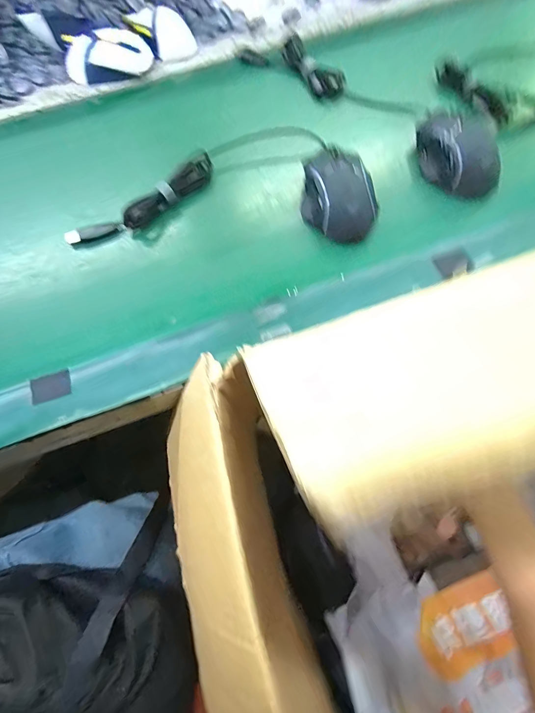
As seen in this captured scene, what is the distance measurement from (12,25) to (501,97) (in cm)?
65.7

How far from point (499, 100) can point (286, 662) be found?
26.53 inches

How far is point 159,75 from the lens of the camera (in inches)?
18.89

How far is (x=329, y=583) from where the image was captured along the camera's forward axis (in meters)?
0.42

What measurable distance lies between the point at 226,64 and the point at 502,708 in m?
0.84

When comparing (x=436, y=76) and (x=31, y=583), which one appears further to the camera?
(x=436, y=76)

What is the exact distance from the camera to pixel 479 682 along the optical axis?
1.135 feet

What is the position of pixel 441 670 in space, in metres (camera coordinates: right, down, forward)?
(0.181, 0.326, 0.350)

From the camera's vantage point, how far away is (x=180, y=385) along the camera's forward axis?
0.30 m

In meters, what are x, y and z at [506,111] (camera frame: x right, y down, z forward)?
(0.282, -0.289, 0.396)

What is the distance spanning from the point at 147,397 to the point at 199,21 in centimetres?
55.5

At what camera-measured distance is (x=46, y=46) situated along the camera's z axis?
470 mm

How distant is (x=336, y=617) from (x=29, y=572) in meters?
0.35

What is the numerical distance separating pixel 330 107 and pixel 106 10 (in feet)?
1.14

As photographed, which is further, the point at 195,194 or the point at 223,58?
the point at 223,58

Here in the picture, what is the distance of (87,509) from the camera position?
436 millimetres

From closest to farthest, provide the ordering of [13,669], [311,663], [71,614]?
[13,669] < [71,614] < [311,663]

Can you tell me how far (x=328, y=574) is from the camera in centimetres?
42.3

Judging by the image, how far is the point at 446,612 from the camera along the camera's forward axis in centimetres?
36.7

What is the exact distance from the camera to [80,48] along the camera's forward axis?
45.9 cm

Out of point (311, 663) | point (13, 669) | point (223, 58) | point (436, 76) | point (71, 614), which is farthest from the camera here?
point (223, 58)

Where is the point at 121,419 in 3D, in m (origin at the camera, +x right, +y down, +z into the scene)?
(-0.142, 0.061, 0.328)

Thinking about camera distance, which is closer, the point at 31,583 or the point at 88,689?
the point at 88,689
